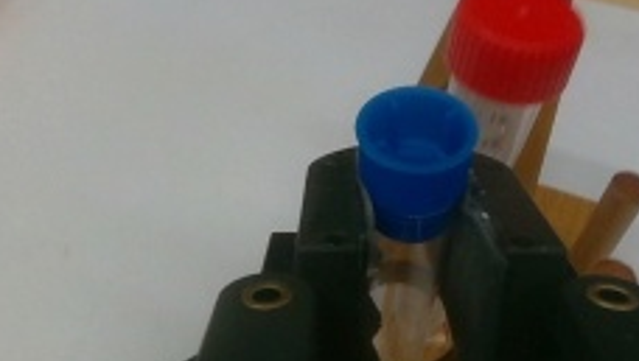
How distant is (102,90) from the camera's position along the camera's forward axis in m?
0.283

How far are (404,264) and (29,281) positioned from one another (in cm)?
17.3

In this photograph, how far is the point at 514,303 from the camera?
0.074 meters

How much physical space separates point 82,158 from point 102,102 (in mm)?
34

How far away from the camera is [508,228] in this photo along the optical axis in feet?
0.254

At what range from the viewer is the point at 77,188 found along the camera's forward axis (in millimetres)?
245

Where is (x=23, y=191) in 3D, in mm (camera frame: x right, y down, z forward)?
(-116, 4, 245)

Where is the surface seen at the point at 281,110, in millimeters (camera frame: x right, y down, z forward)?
(-16, -31, 270)

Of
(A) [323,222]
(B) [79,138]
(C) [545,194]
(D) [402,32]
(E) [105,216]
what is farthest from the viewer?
(D) [402,32]

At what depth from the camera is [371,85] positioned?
0.279 meters

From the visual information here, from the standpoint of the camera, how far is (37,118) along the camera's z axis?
0.272 m

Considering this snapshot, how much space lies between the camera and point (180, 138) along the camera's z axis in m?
0.261

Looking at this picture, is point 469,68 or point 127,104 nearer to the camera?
point 469,68

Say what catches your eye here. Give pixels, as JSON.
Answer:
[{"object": "blue-capped tube", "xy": [416, 158]}]

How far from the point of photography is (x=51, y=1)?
0.330m

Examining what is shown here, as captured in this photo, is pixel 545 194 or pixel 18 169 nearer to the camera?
pixel 545 194

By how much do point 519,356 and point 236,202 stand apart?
0.171 meters

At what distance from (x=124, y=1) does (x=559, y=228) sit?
0.251m
